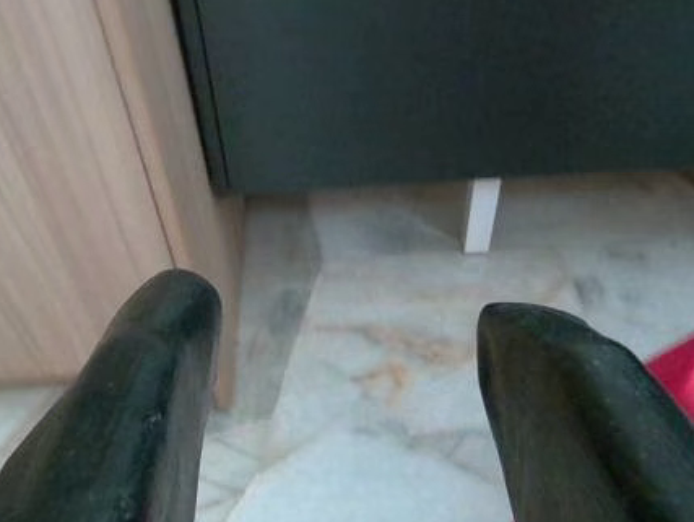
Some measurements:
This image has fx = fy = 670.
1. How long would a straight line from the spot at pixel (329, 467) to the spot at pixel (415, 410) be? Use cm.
Approximately 13.4 cm.
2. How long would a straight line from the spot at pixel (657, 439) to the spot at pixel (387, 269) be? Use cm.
Approximately 95.6 cm.
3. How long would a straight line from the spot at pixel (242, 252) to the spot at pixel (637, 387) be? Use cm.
Approximately 97.1 cm.
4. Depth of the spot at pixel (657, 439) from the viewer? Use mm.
Close to 65 mm.
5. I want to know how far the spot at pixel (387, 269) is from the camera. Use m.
Maybe 1.020 m.
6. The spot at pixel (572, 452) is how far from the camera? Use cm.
7.2 cm or so.
